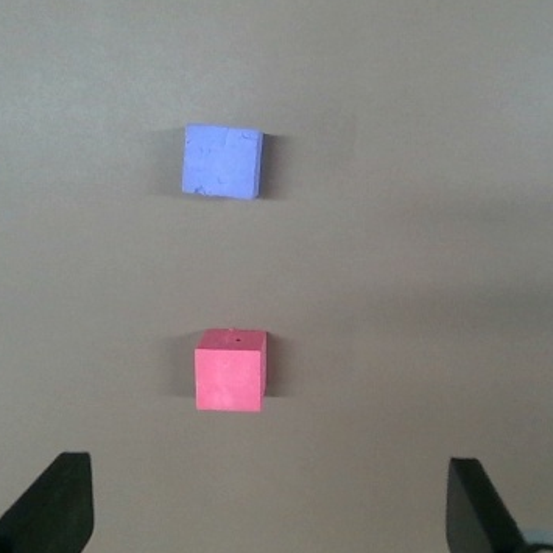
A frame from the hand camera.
Figure out the three-component gripper-frame offset to the purple-blue block at x=221, y=162. Give it in cm.

6.4 cm to the left, then 11.7 cm up, then 36.1 cm forward.

Sideways adjustment for the pinkish-red block at x=229, y=362? Give it in cm.

6.2 cm to the left.

how far till the fingertips are even with the pinkish-red block at x=229, y=362
Give it in cm.

About 37.8 cm.

